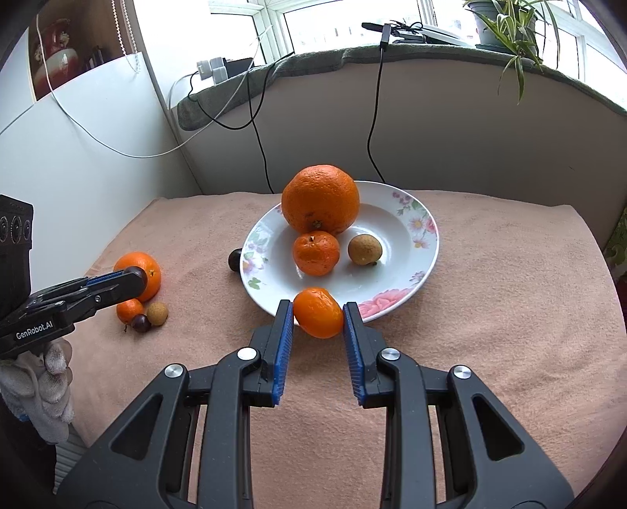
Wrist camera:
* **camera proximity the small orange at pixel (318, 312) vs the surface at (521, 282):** The small orange at pixel (318, 312)
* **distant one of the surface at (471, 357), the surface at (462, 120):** The surface at (462, 120)
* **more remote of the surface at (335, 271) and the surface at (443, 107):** The surface at (443, 107)
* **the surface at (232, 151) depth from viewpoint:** 0.494 m
